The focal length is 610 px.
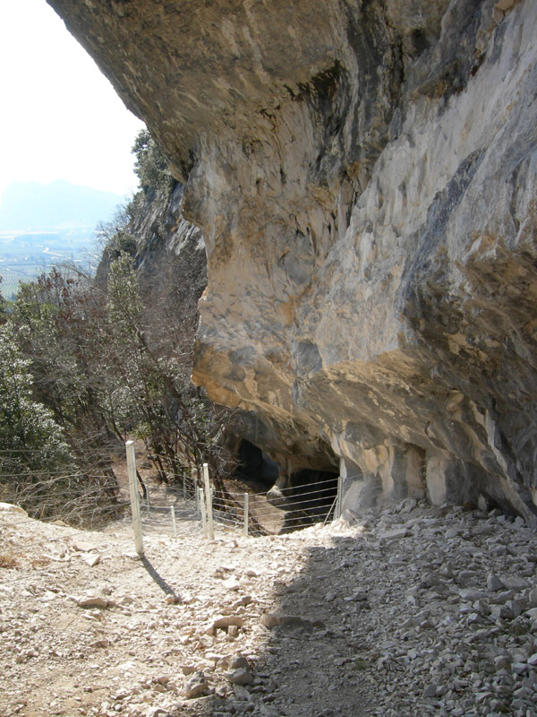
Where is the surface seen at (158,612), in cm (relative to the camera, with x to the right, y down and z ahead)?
(-78, 181, 435)

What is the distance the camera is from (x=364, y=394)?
7.55 metres

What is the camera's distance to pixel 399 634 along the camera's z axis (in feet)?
12.9

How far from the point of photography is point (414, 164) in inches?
228

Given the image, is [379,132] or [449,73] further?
[379,132]

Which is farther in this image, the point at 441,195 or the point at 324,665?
the point at 441,195

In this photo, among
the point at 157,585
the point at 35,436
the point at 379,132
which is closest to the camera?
the point at 157,585

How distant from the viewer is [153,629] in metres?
4.09

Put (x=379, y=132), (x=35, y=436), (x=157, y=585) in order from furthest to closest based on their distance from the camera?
(x=35, y=436)
(x=379, y=132)
(x=157, y=585)

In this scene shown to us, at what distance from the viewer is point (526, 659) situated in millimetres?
3318

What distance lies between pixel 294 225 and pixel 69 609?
21.5ft

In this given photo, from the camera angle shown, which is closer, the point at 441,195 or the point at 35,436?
the point at 441,195

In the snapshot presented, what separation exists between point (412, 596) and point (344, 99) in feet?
18.6

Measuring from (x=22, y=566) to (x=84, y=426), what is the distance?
479 inches

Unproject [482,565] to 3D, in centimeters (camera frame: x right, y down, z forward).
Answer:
(169, 163, 480)

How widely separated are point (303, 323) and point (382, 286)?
8.63ft

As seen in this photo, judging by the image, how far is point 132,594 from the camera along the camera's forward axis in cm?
459

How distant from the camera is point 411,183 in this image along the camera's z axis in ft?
19.1

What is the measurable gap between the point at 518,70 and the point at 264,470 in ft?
56.9

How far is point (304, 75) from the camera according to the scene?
758 cm

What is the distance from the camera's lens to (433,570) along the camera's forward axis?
488 centimetres

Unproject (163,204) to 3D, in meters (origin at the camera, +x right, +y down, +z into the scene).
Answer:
(-4.23, -6.17, 24.45)

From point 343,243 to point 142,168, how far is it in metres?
21.8
